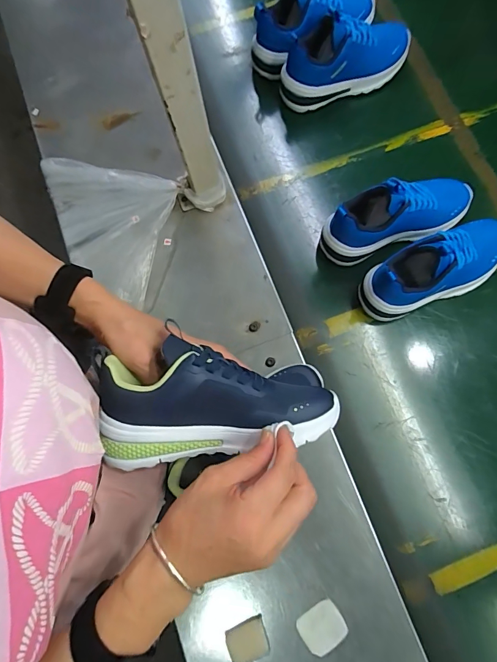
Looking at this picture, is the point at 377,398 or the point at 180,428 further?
the point at 377,398

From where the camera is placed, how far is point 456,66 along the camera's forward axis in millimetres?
894

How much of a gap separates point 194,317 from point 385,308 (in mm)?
271

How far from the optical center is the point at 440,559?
0.47 metres

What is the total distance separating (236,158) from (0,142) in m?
1.30

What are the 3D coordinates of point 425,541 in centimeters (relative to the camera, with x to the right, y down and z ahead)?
(23.1, 27.5, 47.2)

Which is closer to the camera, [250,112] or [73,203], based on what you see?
[73,203]

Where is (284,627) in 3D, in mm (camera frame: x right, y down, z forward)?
(43, 354, 435)

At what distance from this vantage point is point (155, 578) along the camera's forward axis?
0.828 feet

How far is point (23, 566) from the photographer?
20.1 centimetres

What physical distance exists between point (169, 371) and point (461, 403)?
1.390 ft

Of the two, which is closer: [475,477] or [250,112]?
[475,477]

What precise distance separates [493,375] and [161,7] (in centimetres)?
58.1

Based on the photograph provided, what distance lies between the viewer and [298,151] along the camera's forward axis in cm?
66.1

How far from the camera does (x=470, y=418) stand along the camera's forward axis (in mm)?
512

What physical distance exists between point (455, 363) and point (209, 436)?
39.2cm

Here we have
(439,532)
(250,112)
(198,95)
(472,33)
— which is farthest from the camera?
(472,33)

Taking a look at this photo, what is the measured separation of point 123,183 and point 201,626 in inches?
24.08

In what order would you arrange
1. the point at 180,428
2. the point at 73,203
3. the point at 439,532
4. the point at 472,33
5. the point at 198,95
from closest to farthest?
1. the point at 180,428
2. the point at 198,95
3. the point at 439,532
4. the point at 73,203
5. the point at 472,33

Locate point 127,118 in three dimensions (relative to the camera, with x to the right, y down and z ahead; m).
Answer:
(-0.196, -0.347, 0.624)

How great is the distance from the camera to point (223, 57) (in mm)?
715

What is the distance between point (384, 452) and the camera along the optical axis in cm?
50.5

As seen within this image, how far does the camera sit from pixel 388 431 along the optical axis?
1.680ft
